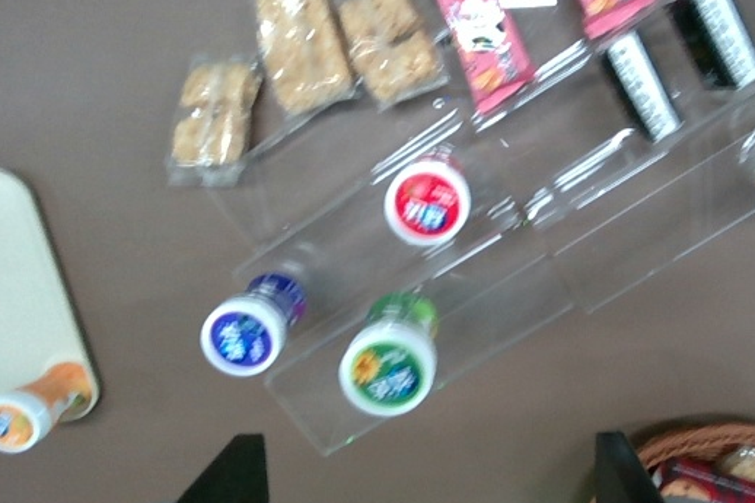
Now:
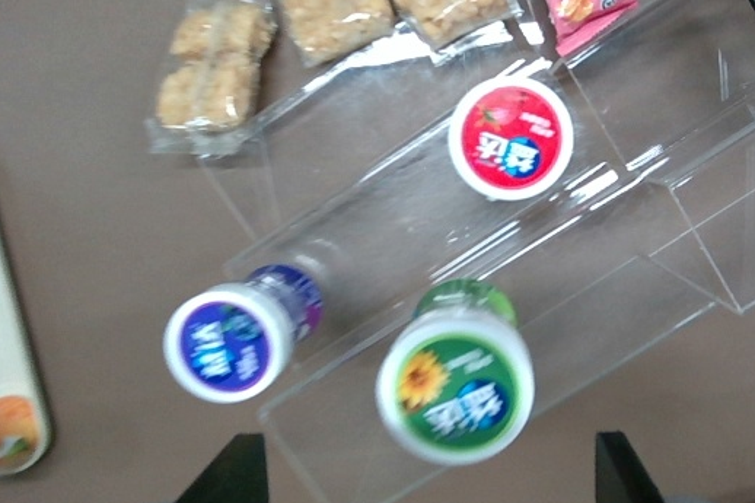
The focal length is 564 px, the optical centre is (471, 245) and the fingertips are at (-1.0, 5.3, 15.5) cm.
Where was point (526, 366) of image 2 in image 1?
[430, 358]
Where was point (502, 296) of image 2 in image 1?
[425, 303]
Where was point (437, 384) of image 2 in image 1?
[375, 370]
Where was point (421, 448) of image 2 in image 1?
[368, 407]
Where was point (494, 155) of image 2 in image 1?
[415, 217]
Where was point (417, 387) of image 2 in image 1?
[363, 371]
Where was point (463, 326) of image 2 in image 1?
[389, 336]
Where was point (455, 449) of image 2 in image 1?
[387, 407]
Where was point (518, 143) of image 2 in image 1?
[431, 209]
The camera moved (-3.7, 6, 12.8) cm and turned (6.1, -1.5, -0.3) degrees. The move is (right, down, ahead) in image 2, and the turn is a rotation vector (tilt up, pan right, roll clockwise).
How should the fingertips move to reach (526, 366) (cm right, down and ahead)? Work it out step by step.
Match in image 1: (430, 358)
Lens distortion: small
With the camera's turn undone = (430, 358) rotated by (-6.1, 1.5, 0.3) degrees = (443, 422)
Parallax in x = 443 − 526 = -83 px
Pixels from centre = 443 − 471 = -28 px
Depth = (focal length × move right − pixels from centre × move ahead) ÷ parallax = (564 × (-3.7) − (-28) × 12.8) ÷ (-83) = (-2086.8 − (-358.4)) ÷ (-83) = -1728.4 ÷ (-83) = 20.8 cm
Right of the camera = (x − centre x) × depth ÷ focal length = (526 − 471) × 20.8 ÷ 564 = 2.0 cm
Down from the camera = (y − centre y) × depth ÷ focal length = (366 − 245) × 20.8 ÷ 564 = 4.5 cm
From the fingertips = (right, down, depth) − fingertips = (2.0, 4.5, 20.8) − (-1.0, 5.3, 15.5) = (3.0, -0.8, 5.3) cm
If I closed now, would that point be between the fingertips? no
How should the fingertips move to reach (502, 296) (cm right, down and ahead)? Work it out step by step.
Match in image 1: (425, 303)
Lens distortion: small
With the camera's turn undone = (425, 303) rotated by (-6.1, 1.5, 0.3) degrees = (439, 364)
Parallax in y = 364 − 296 = 68 px
Pixels from centre = 364 − 245 = 119 px
Depth = (focal length × move down − pixels from centre × move ahead) ÷ parallax = (564 × 6 − 119 × 12.8) ÷ 68 = (3384 − 1523.2) ÷ 68 = 1860.8 ÷ 68 = 27.4 cm
Right of the camera = (x − centre x) × depth ÷ focal length = (502 − 471) × 27.4 ÷ 564 = 1.5 cm
Down from the camera = (y − centre y) × depth ÷ focal length = (296 − 245) × 27.4 ÷ 564 = 2.5 cm
From the fingertips = (right, down, depth) − fingertips = (1.5, 2.5, 27.4) − (-1.0, 5.3, 15.5) = (2.5, -2.8, 11.9) cm
If I closed now, would that point be between the fingertips? no
